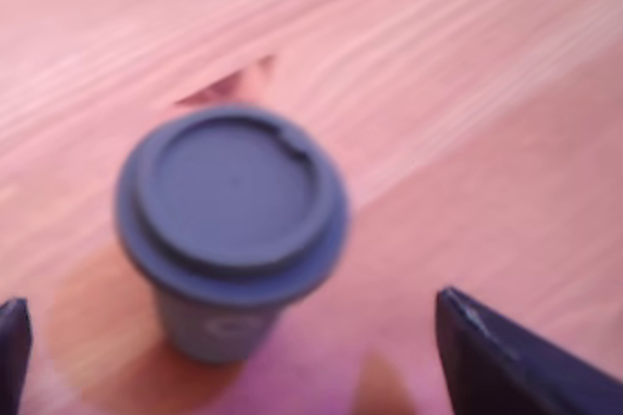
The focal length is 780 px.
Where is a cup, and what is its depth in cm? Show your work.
Pixel: (229, 197)
Opposite edges: (141, 141), (298, 298)
Span in the image = √((298 − 141)² + (298 − 141)²) = 222 px
Real span ≈ 3.4 cm
Distance = focal length × real span / span in the image = 780 × 3.4 / 222 = 11.9 cm
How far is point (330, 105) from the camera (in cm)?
18.3
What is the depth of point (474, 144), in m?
0.18
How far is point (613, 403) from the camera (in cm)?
8.8
